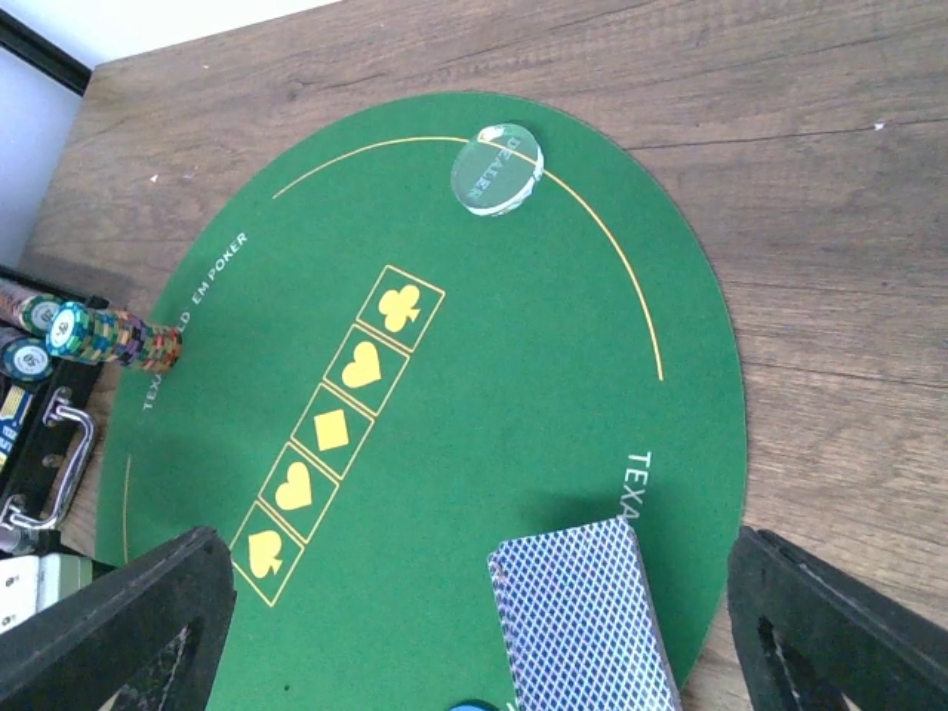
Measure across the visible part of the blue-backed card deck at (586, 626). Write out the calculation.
Actual size ~ 6.4 cm
Opposite edges: (507, 644), (656, 611)
Size in the image = sqrt((656 - 507)**2 + (644 - 611)**2) = 153 px
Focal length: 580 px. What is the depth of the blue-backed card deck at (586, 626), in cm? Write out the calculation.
Distance from the camera = focal length * actual size / size in the image = 580 * 6.4 / 153 = 24.3 cm
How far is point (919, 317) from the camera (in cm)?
24.5
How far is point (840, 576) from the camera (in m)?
0.075
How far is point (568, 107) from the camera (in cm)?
35.9
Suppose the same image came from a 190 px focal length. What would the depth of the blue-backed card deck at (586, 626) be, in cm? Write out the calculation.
Distance from the camera = focal length * actual size / size in the image = 190 * 6.4 / 153 = 7.9 cm
